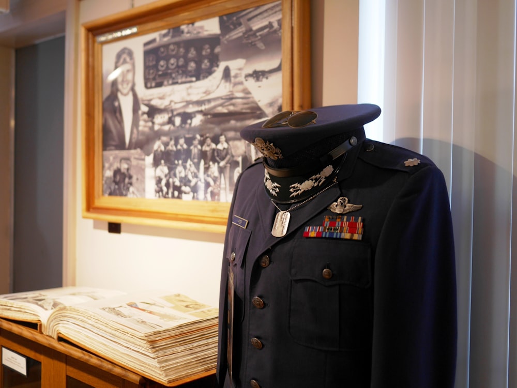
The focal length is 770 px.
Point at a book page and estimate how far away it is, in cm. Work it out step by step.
Pixel: (142, 312)
Endpoints: (52, 319), (216, 311)
Size in pixels = sqrt((216 - 52)^2 + (319 - 311)^2) = 164 px
Physical size: about 38.2 cm
Depth = focal length * physical size / size in pixels = 770 * 38.2 / 164 = 179.4 cm
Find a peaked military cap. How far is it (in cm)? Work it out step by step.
Pixel: (307, 147)
Endpoints: (265, 172), (378, 107)
Size in pixels = sqrt((378 - 265)^2 + (172 - 107)^2) = 130 px
Physical size: about 23.9 cm
Depth = focal length * physical size / size in pixels = 770 * 23.9 / 130 = 141.6 cm
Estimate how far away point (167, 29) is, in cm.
205.3
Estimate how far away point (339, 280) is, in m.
1.351
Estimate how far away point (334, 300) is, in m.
1.354
